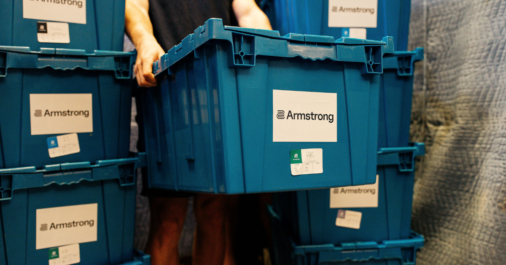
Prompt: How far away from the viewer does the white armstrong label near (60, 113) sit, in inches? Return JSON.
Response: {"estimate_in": 45.1}

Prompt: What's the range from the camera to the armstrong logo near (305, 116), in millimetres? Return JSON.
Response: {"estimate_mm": 918}

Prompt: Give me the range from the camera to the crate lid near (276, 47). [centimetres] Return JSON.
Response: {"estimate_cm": 89.1}

